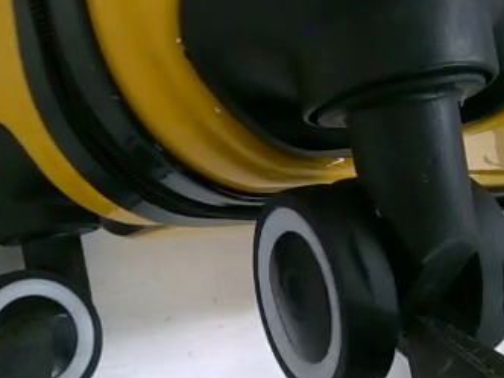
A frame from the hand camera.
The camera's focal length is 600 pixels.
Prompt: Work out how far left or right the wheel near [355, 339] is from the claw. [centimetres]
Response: right: 3.2

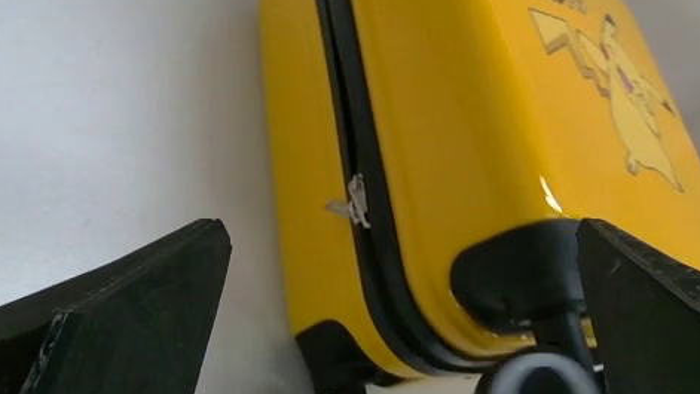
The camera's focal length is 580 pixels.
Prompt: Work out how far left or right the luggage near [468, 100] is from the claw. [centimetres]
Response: right: 3.3

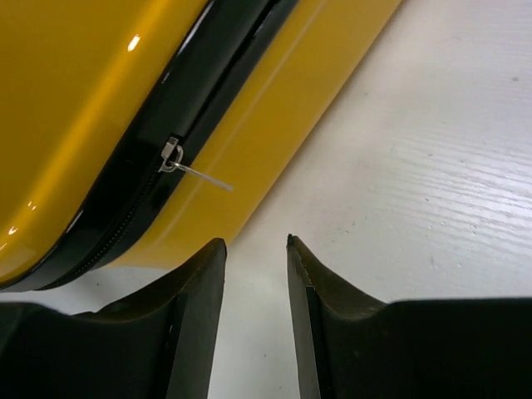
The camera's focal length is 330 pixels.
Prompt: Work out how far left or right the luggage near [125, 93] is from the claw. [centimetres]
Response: left: 4.0

